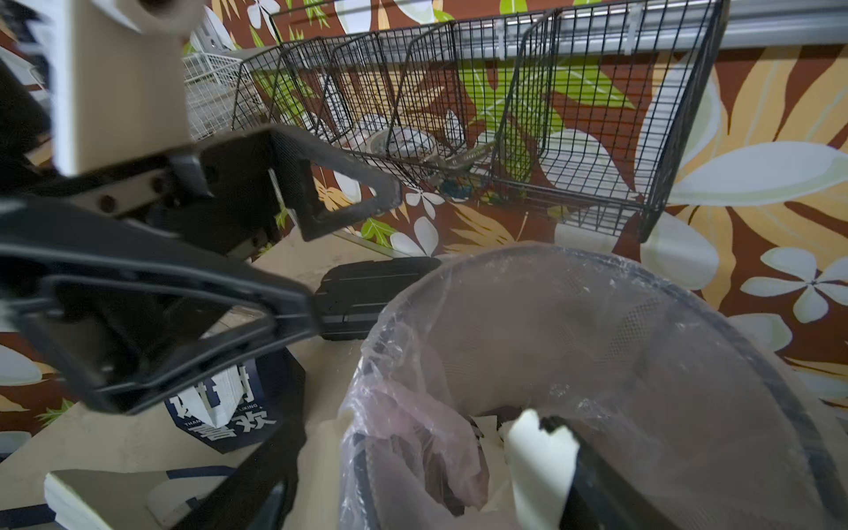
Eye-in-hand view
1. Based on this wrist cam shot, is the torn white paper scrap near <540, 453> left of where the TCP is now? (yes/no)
No.
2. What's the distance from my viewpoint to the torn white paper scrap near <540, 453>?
Approximately 8.5cm.
